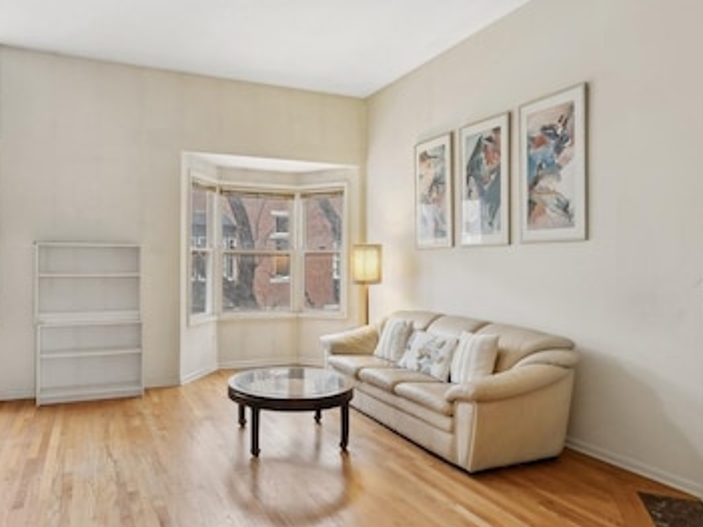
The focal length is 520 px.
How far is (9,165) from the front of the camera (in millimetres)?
4526

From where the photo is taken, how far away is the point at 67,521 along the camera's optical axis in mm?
2434

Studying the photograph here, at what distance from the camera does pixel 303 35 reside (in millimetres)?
4603

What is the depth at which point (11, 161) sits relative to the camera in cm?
454

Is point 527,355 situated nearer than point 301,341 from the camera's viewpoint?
Yes

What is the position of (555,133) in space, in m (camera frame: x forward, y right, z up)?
(4.01, 1.43, 0.94)

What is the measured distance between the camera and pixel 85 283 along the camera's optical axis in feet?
16.1

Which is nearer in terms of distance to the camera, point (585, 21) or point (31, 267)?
point (585, 21)

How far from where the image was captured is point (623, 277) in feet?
11.8

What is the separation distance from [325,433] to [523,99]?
3015 millimetres

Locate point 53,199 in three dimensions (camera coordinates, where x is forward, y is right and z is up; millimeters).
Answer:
(4735, -2925, 628)

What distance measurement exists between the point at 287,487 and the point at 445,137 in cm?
343

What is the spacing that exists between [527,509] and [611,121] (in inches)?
97.3

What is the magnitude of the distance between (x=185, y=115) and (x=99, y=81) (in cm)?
91

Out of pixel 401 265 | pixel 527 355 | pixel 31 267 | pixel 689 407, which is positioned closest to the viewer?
pixel 689 407

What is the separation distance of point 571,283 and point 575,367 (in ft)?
1.92

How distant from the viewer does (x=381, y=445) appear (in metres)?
3.84

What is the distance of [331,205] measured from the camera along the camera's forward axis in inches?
263

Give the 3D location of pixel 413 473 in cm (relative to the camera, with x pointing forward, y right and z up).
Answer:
(334, 36, -132)

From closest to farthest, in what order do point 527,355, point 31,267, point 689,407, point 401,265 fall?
1. point 689,407
2. point 527,355
3. point 31,267
4. point 401,265

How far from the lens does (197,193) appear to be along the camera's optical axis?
5.88 meters

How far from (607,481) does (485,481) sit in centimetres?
73

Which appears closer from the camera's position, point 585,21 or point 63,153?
point 585,21
